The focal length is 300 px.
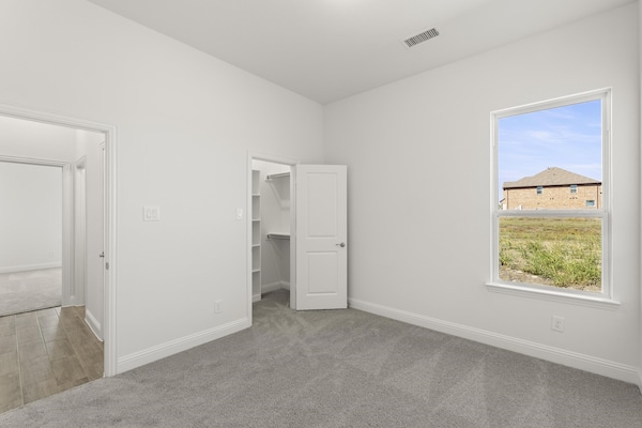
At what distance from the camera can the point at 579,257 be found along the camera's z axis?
262 centimetres

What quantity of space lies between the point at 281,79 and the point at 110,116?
1.96 meters

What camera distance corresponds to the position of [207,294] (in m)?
3.13

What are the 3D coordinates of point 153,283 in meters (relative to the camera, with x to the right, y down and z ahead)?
(-1.49, 0.62, 2.73)

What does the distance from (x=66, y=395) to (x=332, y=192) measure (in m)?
3.18

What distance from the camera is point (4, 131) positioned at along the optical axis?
373 cm

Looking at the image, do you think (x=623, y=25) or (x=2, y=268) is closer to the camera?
(x=623, y=25)

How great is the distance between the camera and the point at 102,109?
244 centimetres

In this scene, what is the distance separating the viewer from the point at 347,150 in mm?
4261

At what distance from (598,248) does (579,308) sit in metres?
0.54

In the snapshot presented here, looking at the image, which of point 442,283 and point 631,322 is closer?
point 631,322

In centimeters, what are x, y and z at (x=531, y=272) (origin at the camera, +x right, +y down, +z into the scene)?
(204, 56, 287)

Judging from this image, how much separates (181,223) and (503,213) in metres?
3.15

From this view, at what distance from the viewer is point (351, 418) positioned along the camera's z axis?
1.93 m

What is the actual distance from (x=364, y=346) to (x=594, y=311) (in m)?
1.96

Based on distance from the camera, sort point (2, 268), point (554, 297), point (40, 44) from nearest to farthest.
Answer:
point (40, 44), point (554, 297), point (2, 268)

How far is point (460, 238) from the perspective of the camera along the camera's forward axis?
3.17m

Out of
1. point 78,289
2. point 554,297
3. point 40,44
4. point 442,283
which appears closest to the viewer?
point 40,44

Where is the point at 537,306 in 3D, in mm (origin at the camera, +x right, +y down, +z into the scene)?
(1980, 845, 2710)

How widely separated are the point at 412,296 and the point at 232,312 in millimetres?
2076

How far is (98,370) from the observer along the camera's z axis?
2.60 metres

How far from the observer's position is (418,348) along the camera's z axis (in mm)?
2913

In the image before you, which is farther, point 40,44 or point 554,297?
point 554,297
